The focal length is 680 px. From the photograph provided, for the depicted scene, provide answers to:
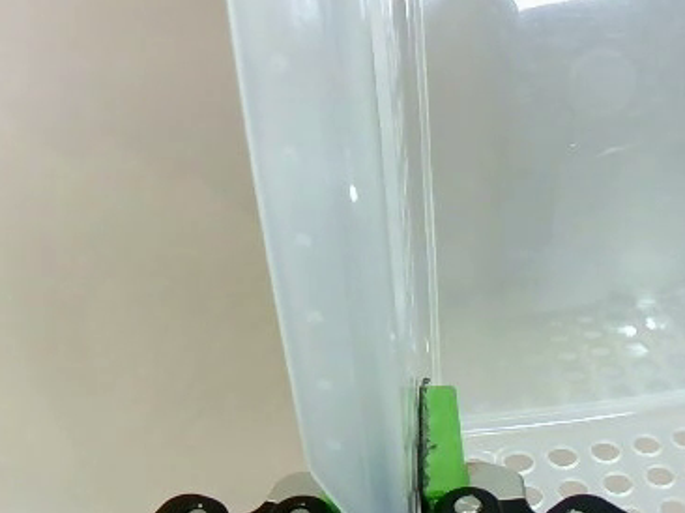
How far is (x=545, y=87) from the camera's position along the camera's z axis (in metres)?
0.160

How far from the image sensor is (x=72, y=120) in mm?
180

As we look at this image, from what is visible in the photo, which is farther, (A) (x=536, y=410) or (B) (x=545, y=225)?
(A) (x=536, y=410)

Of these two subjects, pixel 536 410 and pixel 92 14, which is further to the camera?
pixel 536 410

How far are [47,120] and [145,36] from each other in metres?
0.041

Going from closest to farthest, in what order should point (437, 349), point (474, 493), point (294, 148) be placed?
1. point (294, 148)
2. point (474, 493)
3. point (437, 349)

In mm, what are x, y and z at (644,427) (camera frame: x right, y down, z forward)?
(97, 57, 201)

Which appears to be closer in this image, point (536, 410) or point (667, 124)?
point (667, 124)

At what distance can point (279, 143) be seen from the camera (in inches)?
2.64

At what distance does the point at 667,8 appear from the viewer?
0.147 metres

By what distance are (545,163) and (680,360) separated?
0.275 feet

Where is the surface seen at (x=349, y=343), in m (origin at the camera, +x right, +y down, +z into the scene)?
(0.001, 0.010, 0.079)

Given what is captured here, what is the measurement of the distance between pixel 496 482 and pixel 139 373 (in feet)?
0.505

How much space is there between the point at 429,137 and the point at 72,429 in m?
0.176

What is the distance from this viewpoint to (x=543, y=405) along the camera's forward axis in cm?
20.9

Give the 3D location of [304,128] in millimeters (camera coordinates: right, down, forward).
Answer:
(-4, -13, 67)

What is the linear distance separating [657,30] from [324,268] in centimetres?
12.5

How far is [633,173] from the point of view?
168mm

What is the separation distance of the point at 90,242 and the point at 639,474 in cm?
18.4

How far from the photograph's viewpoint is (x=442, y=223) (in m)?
0.182

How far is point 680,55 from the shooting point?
15.2 cm

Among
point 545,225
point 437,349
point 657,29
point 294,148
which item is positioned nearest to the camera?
point 294,148

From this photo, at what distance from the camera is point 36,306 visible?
21.5 cm
